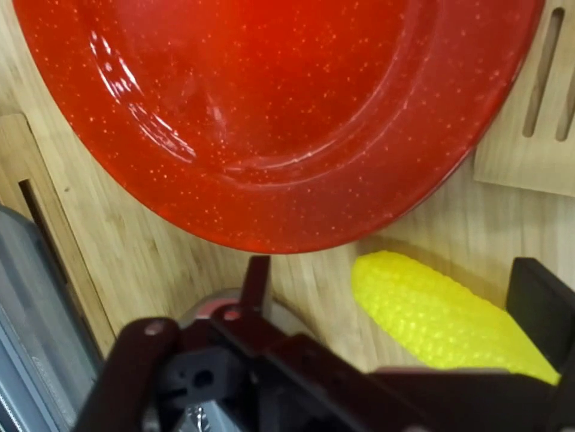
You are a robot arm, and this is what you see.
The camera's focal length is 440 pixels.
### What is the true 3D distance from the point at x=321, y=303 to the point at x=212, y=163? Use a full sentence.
Measured in 3D, the distance from the point at x=321, y=303 to the point at x=212, y=163 is 10.8 cm.

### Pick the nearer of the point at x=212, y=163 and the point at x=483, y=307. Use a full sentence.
In the comparison between the point at x=212, y=163 and the point at x=483, y=307, the closer to the camera is the point at x=483, y=307.

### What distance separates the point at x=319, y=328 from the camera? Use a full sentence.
The point at x=319, y=328 lies at roughly 28.1 cm from the camera.

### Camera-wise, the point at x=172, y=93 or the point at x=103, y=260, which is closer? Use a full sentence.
Comparing how far the point at x=172, y=93 and the point at x=103, y=260 are from the camera, the nearer is the point at x=172, y=93.

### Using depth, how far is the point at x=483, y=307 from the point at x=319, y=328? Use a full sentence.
The actual distance between the point at x=483, y=307 and the point at x=319, y=328 is close to 11.4 cm.

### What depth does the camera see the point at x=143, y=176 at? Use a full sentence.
In camera coordinates, the point at x=143, y=176 has a depth of 26.4 cm.

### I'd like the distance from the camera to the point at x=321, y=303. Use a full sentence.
Seen from the camera, the point at x=321, y=303 lies at a depth of 27.2 cm.

